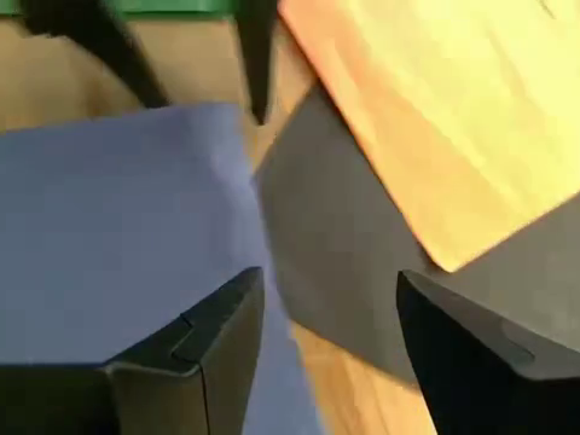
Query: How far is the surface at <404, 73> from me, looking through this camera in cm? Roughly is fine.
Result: 25
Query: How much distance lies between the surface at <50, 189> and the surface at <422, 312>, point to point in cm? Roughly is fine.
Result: 16
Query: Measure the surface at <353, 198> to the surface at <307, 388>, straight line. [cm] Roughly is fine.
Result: 10
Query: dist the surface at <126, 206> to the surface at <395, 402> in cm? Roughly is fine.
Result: 15
